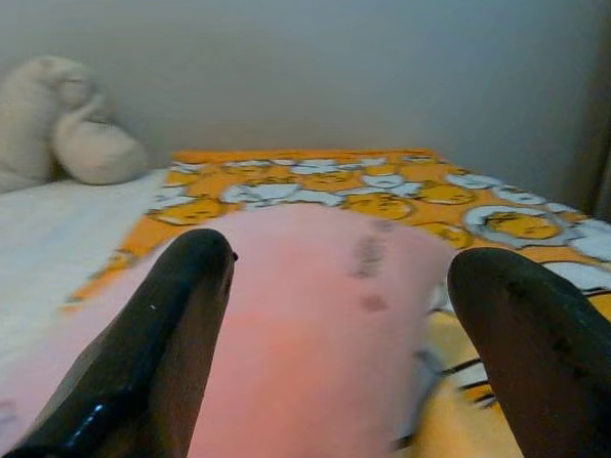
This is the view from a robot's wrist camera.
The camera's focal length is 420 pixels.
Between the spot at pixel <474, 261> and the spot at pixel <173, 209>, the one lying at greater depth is the spot at pixel <173, 209>.
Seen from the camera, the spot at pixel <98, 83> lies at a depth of 1048 mm.
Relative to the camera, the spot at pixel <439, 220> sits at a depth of 730 mm.
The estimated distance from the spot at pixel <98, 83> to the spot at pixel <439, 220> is 888 mm.
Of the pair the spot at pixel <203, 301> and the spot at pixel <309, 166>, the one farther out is the spot at pixel <309, 166>.
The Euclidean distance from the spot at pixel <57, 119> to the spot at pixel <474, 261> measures 1119 mm.
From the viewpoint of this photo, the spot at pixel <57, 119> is 988 mm away.
